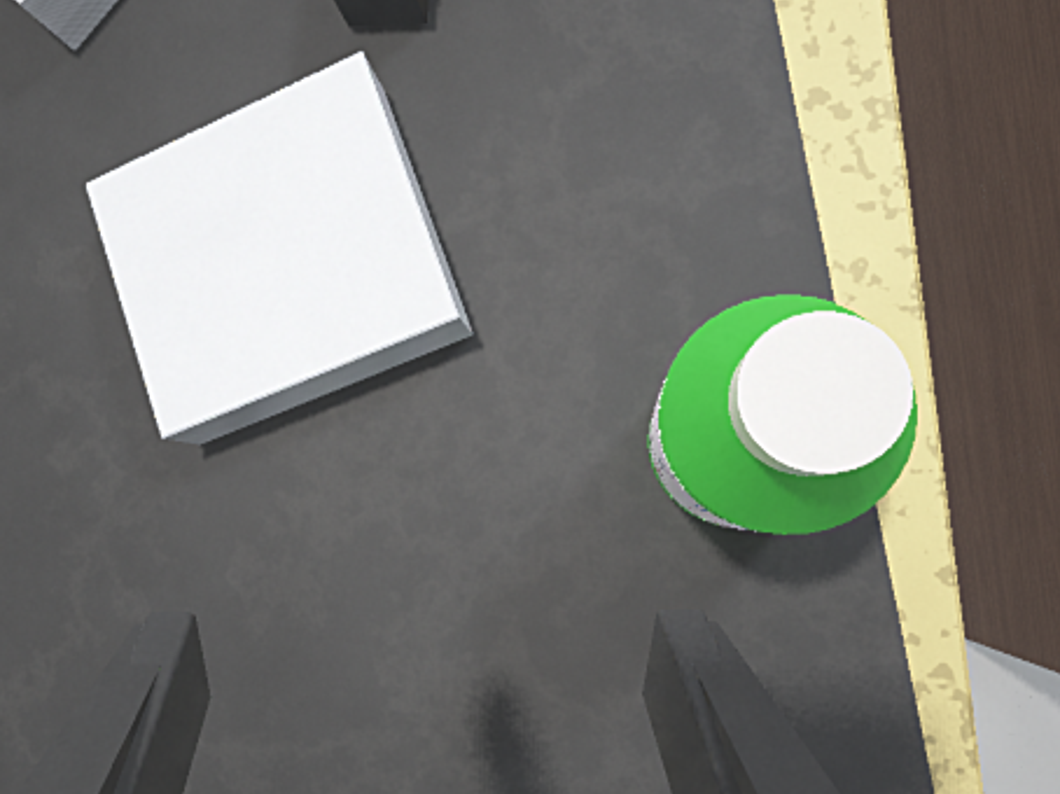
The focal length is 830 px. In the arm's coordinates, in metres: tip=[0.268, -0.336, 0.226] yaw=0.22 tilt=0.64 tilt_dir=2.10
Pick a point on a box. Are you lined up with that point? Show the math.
Box: at (276, 255)
Spot straight below the gripper: (533, 573)
Error right in the picture: about -0.080 m
Error up in the picture: about 0.106 m
Picture right, in the arm's axes = (cos(yaw), sin(yaw)) = (cos(0.22), sin(0.22)) = (0.976, 0.218)
Picture up, in the arm's axes = (-sin(yaw), cos(yaw)) = (-0.218, 0.976)
Move = error right * picture right + error up * picture up = -0.080 * (0.976, 0.218) + 0.106 * (-0.218, 0.976) = (-0.101, 0.086) m
New position = tip + move = (0.268, -0.336) + (-0.101, 0.086) = (0.167, -0.250) m
Distance to move = sqrt((-0.101)^2 + 0.086^2) = 0.133 m
Lined up (within 0.02 m)? 0.133 >= 0.02, so no
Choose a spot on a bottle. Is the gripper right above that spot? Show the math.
Bottle: at (785, 416)
Spot straight below the gripper: (533, 573)
Error right in the picture: about 0.059 m
Error up in the picture: about 0.038 m
Picture right, in the arm's axes = (cos(yaw), sin(yaw)) = (cos(0.22), sin(0.22)) = (0.976, 0.218)
Picture up, in the arm's axes = (-sin(yaw), cos(yaw)) = (-0.218, 0.976)
Move = error right * picture right + error up * picture up = 0.059 * (0.976, 0.218) + 0.038 * (-0.218, 0.976) = (0.049, 0.050) m
New position = tip + move = (0.268, -0.336) + (0.049, 0.050) = (0.317, -0.286) m
Distance to move = sqrt(0.049^2 + 0.050^2) = 0.070 m
Lined up (within 0.02 m)? 0.070 >= 0.02, so no
